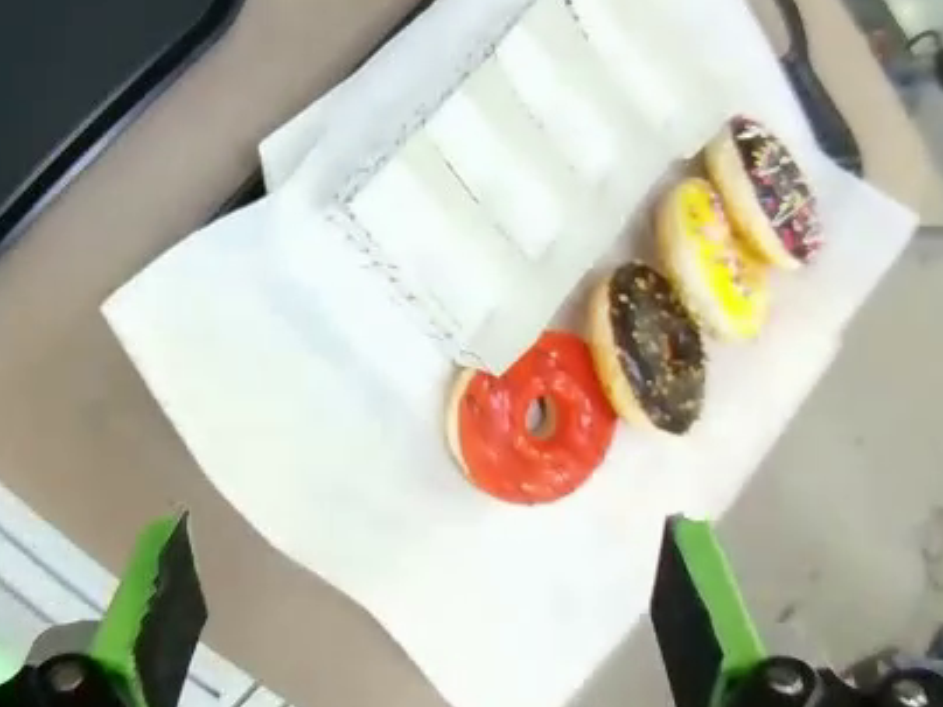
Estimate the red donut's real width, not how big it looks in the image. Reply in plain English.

It measures about 8.2 centimeters.

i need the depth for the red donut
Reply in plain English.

It's 42.0 centimeters away.

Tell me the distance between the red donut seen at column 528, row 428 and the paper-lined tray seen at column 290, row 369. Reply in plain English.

My estimate is 12.4 centimeters.

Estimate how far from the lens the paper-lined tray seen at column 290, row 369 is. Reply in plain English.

Maybe 38.7 centimeters.

